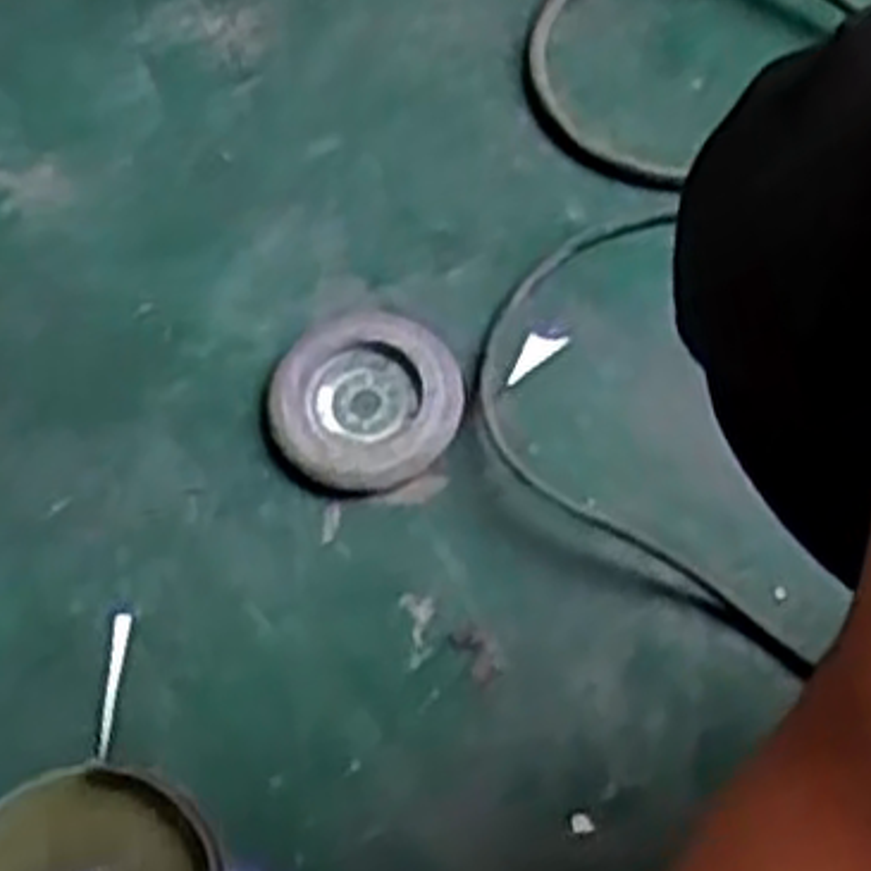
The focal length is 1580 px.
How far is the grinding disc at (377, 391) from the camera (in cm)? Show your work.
Edges: (266, 402), (464, 402)
Physical span ≈ 10.2 cm
Span in the image = 464 - 266 = 198 px
Depth = focal length × physical span / span in the image = 1580 × 10.2 / 198 = 81.4 cm
